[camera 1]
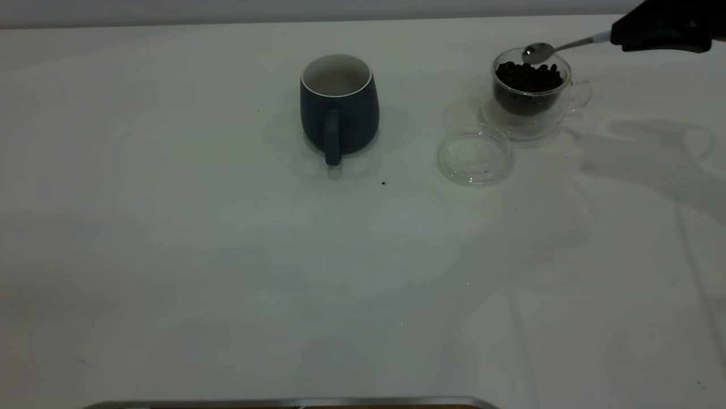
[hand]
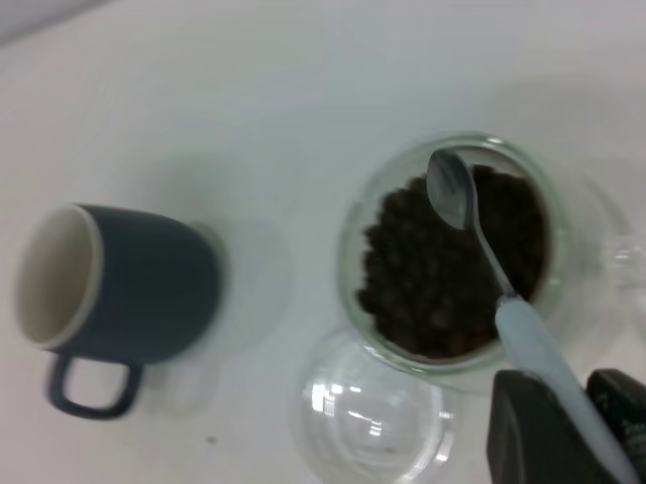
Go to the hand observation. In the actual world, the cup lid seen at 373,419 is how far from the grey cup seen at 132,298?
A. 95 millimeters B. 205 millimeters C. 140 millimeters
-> C.
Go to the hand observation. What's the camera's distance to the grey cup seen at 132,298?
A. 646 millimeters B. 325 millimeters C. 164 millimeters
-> B.
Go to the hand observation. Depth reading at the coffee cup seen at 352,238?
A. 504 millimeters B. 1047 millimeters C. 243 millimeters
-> C.
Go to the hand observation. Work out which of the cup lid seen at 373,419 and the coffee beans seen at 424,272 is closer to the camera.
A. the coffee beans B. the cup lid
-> A.
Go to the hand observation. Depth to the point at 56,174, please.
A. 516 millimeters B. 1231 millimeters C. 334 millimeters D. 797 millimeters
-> A.
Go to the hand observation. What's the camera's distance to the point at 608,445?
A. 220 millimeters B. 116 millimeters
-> B.
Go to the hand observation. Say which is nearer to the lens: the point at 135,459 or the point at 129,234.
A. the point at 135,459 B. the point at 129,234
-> B.
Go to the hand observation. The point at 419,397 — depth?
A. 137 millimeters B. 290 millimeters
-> B.
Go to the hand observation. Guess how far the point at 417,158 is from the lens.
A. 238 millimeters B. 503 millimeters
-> A.
